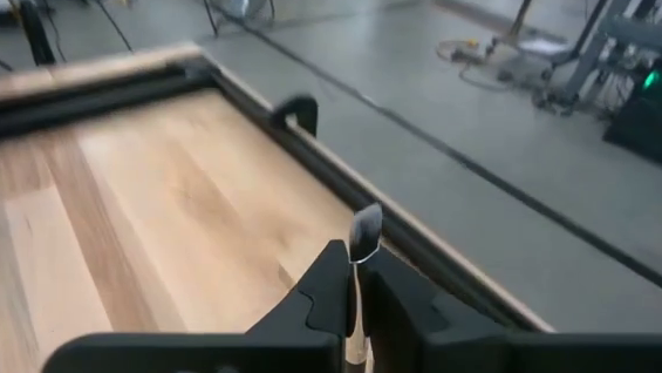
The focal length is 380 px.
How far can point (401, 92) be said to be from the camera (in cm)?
245.4

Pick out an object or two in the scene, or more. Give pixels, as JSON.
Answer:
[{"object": "brush", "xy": [360, 236]}]

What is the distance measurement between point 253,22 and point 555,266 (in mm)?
2812

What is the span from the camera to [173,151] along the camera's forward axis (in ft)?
1.384

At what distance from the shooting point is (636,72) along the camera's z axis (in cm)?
220.5

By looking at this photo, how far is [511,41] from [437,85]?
960 millimetres

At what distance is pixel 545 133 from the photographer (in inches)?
88.18

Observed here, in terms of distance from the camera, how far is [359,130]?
207.1cm

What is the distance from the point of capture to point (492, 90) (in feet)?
8.558

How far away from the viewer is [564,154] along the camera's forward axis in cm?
209.5

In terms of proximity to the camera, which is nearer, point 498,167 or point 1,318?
point 1,318

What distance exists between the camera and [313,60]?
2705mm

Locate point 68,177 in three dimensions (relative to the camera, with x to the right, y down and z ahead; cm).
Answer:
(-26.6, -0.9, 37.3)

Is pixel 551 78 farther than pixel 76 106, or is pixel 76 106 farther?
pixel 551 78

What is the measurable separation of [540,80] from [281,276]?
297.5cm

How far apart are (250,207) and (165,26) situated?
3.088 metres

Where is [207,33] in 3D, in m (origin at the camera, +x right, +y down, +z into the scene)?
(-0.945, -1.172, 2.880)

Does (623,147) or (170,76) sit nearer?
(170,76)
